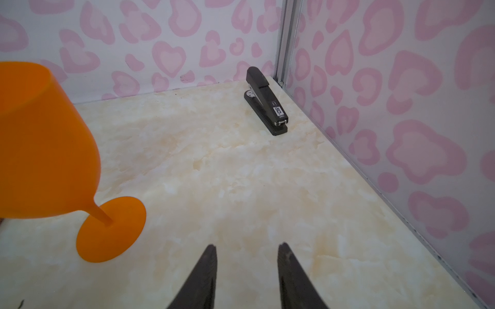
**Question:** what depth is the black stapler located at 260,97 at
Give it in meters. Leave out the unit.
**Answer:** 0.34

